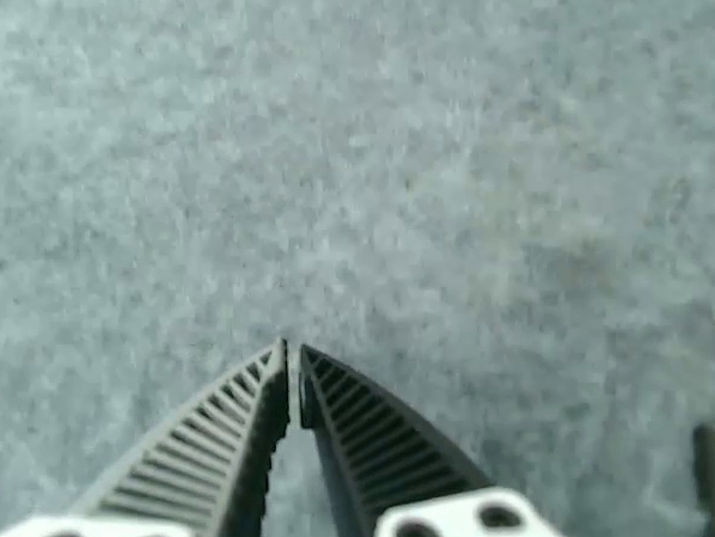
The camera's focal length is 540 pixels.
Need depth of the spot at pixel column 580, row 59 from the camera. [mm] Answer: 202mm
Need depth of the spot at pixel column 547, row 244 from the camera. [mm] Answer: 177mm
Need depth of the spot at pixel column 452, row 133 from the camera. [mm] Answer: 192mm
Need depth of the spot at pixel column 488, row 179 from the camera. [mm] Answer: 185mm
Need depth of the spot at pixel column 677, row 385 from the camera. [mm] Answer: 160mm
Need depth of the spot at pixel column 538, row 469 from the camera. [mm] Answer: 152mm
